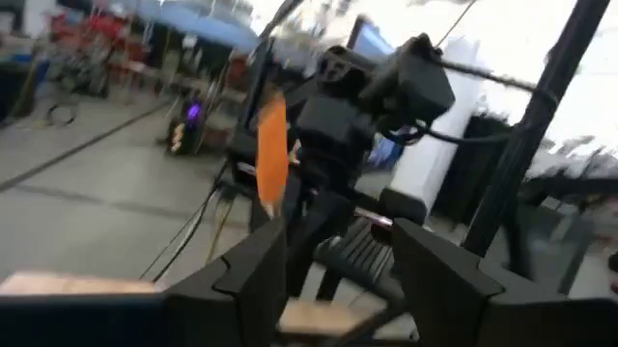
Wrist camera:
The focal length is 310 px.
Q1. I'd like the distance from the camera to the spot at pixel (408, 240). Answer in m. A rough figure will do.
A1. Approx. 0.1 m

Q2. Along the viewing direction, how far away is the spot at pixel (168, 98)? Answer in m. A rough figure will do.
A2. Approx. 4.8 m

Q3. Depth ordering question: the spot at pixel (76, 91) in front of the spot at pixel (118, 152) relative to the camera? (yes/no)
A3. No

Q4. depth of the spot at pixel (125, 147)
Answer in m. A rough figure will do.
A4. Approx. 3.7 m

Q5. Along the viewing direction, how far away is the spot at pixel (350, 234)? Answer in m. A rough figure will do.
A5. Approx. 0.9 m

Q6. Next, the distance between the spot at pixel (118, 152) and the spot at pixel (76, 91). Answer in m. A rough figure will do.
A6. Approx. 1.8 m

Q7. How much distance lies between the spot at pixel (168, 98) and the spot at pixel (350, 234), point to point? Answer in m. A rough figure will do.
A7. Approx. 4.7 m

